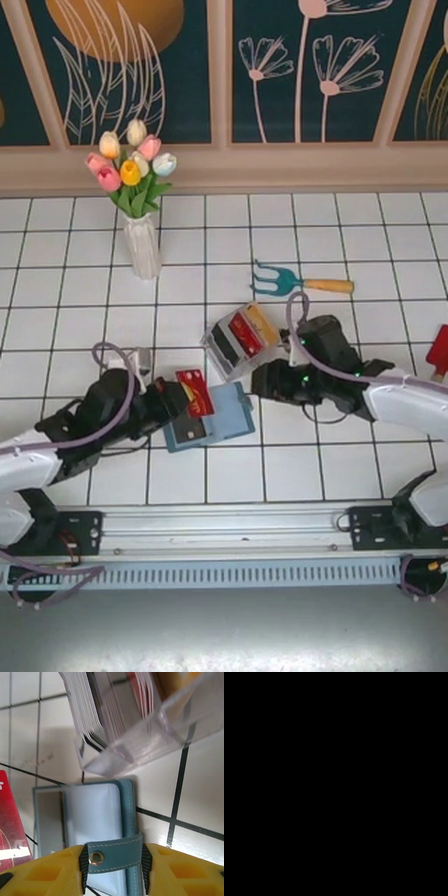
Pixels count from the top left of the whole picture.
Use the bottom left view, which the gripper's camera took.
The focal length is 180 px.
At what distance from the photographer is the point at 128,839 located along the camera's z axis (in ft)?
0.416

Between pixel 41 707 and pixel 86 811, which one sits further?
pixel 41 707

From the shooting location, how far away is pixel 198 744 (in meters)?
0.115

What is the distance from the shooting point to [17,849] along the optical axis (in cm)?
14.8

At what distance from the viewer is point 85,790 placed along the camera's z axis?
0.179m

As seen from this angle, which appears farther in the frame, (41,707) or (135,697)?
(41,707)

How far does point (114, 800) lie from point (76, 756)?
0.073 meters

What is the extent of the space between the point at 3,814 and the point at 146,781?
0.117 metres

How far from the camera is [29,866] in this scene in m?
0.068

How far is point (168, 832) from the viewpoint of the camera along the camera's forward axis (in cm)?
13.1

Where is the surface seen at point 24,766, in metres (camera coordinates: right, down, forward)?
(-0.133, -0.026, 0.280)

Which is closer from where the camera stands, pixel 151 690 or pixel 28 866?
pixel 28 866

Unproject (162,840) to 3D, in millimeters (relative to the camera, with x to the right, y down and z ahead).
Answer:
(37, 42, 134)

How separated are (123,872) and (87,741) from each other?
106 mm

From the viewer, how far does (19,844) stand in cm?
14.8

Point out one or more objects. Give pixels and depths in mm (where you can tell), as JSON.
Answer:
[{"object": "clear tray", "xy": [116, 753]}, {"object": "holder", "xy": [97, 826], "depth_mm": 166}]

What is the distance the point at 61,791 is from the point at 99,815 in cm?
6.5

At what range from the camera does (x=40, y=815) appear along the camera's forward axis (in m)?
0.230
